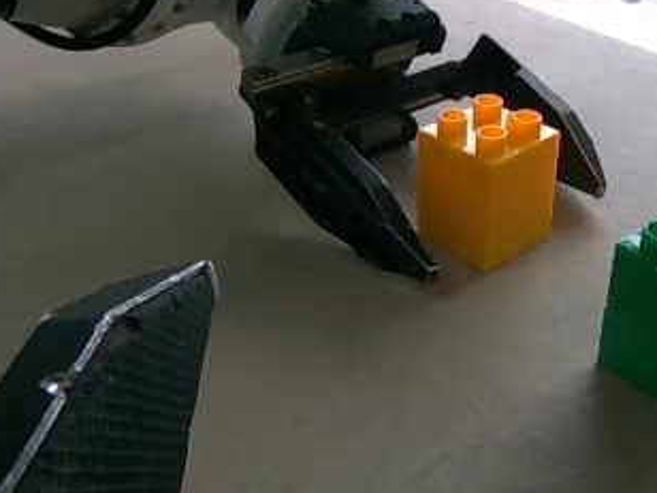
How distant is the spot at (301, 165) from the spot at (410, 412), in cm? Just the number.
10

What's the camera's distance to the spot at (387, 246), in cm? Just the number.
26

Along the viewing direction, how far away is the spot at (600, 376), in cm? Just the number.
22

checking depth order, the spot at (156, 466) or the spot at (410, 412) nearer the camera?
spot at (156, 466)

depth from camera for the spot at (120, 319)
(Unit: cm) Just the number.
8

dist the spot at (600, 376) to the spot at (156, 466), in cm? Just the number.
16

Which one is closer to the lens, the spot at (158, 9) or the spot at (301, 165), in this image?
spot at (301, 165)

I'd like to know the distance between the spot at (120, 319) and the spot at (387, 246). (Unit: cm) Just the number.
18

